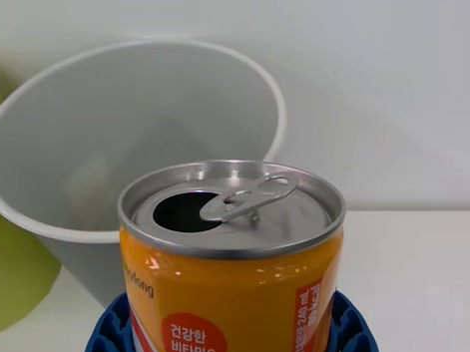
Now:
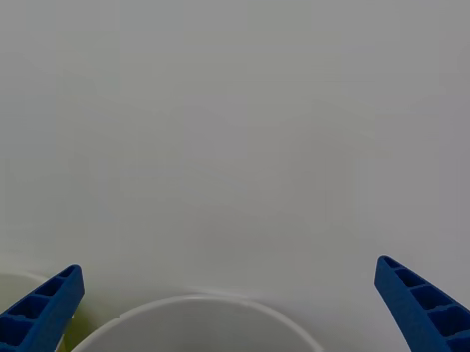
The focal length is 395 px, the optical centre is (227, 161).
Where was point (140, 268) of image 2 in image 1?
[71, 23]
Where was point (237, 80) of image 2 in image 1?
out of view
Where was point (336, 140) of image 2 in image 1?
out of view
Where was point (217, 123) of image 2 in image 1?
out of view
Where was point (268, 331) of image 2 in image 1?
[212, 67]
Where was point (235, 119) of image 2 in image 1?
out of view
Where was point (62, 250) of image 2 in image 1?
out of view
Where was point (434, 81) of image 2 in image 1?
out of view
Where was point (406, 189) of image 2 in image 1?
out of view
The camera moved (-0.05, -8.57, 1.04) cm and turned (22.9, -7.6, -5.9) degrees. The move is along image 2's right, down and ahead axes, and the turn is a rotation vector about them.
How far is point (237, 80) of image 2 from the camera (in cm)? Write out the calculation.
Match in image 1: out of view, so can't triangulate
Estimated depth ~ 27.2 cm
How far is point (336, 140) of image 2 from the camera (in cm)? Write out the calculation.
Match in image 1: out of view, so can't triangulate
Estimated depth ~ 27.3 cm
